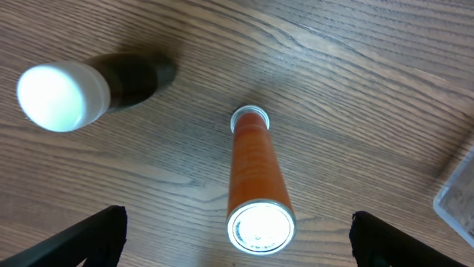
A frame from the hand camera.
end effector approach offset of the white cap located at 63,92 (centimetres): 2.5
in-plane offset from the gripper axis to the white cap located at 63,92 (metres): left: 0.071 and up: 0.045
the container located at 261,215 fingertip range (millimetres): 12
